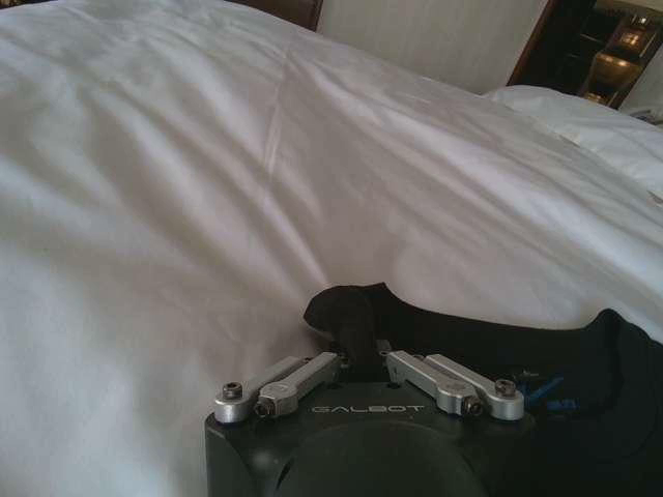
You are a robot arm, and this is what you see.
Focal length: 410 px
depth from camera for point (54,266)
17.7 centimetres.
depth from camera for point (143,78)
43.2 centimetres.
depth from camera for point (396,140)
51.0 centimetres.
